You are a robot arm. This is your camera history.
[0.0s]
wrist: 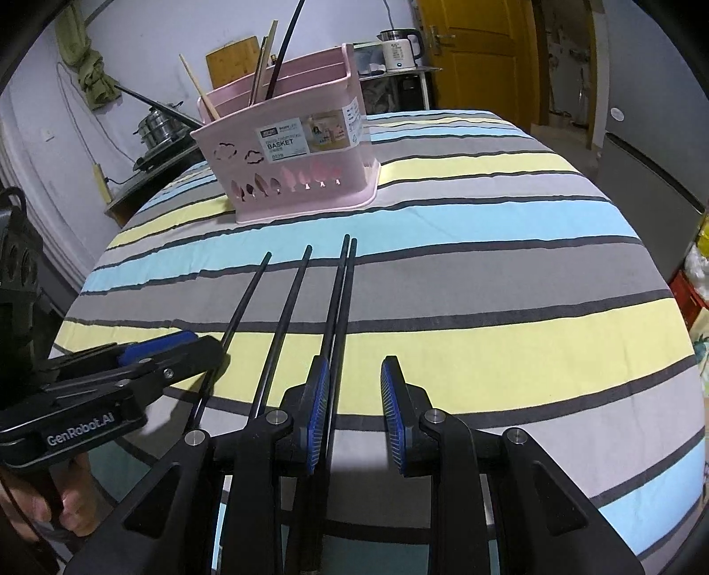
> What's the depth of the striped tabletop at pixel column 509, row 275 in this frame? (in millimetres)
Approximately 139 mm
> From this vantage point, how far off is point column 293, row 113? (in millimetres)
Approximately 162 mm
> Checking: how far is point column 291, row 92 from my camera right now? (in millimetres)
Approximately 148 mm
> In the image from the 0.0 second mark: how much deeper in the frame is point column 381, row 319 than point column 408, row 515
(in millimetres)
Approximately 63 mm
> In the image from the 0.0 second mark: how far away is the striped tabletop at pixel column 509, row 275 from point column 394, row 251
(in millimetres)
Approximately 74 mm
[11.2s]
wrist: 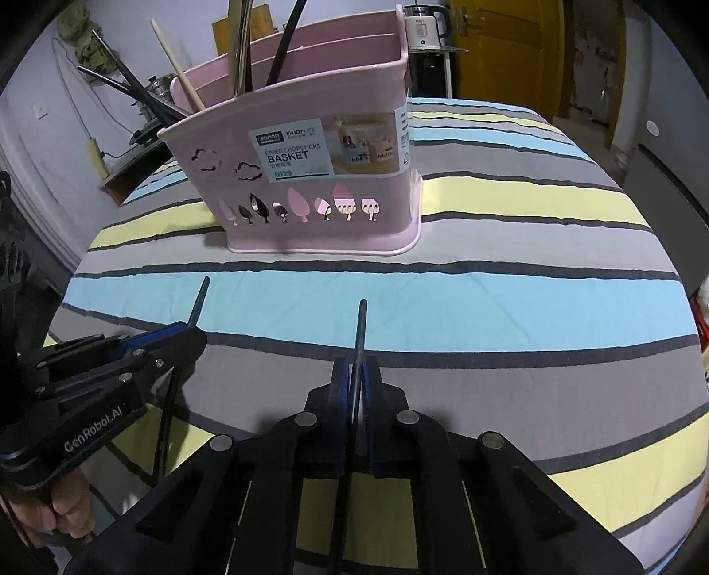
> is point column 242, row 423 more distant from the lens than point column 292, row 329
No
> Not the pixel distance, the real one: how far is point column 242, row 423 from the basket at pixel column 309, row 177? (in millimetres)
Approximately 130 mm
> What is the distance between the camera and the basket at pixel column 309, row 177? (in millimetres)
Approximately 129 mm
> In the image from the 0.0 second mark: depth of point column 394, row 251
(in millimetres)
Approximately 172 mm
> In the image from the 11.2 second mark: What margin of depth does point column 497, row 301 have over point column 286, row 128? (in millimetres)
Approximately 21 mm
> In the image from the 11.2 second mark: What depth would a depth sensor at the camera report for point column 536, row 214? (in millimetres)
Approximately 154 mm
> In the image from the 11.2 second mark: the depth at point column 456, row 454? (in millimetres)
Approximately 65 mm
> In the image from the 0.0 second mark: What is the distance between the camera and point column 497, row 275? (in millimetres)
Approximately 141 mm
